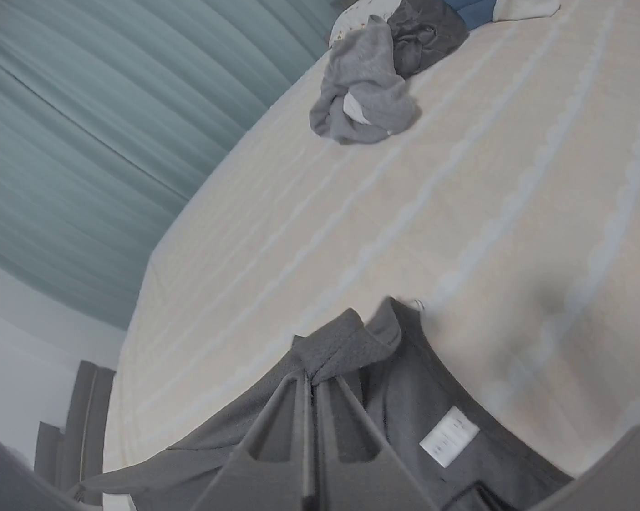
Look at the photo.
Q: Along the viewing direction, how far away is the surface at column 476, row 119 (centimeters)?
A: 20.8 cm or so.
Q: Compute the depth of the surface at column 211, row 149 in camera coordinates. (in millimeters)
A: Somewhere near 1280 mm.
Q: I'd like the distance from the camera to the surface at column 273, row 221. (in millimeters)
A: I'd say 375 mm.
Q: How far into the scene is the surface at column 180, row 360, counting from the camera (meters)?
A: Somewhere near 0.372 m.
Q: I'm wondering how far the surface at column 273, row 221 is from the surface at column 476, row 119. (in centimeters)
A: About 31.2 cm.
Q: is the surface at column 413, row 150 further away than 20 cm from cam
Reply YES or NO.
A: YES
